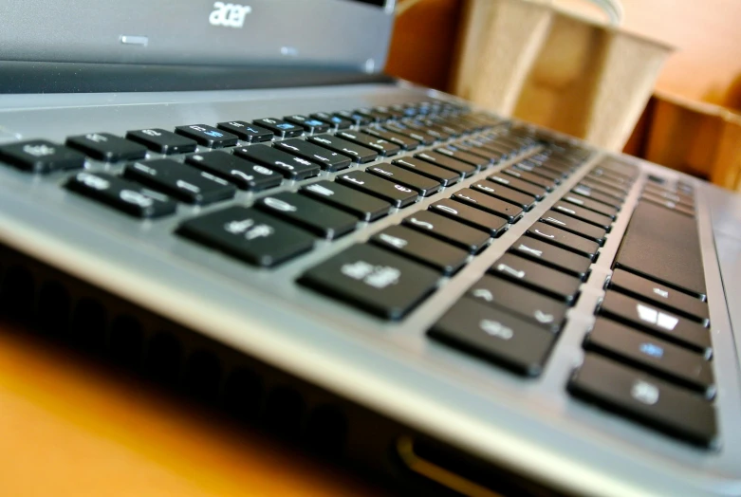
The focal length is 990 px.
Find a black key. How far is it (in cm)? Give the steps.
Position in the image: (646, 399)
Edges: (576, 371), (716, 430)
Size in the image = sqrt((716 - 576)^2 + (430 - 371)^2) = 152 px
Physical size ≈ 1.5 cm
Depth = focal length * physical size / size in the image = 990 * 1.5 / 152 = 9.8 cm
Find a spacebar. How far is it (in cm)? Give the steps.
Position in the image: (663, 248)
Edges: (631, 218), (704, 287)
Size in the image = sqrt((704 - 631)^2 + (287 - 218)^2) = 100 px
Physical size ≈ 1.6 cm
Depth = focal length * physical size / size in the image = 990 * 1.6 / 100 = 15.8 cm
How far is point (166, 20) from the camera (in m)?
0.161
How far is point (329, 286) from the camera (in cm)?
9.8
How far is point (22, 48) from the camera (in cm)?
13.0
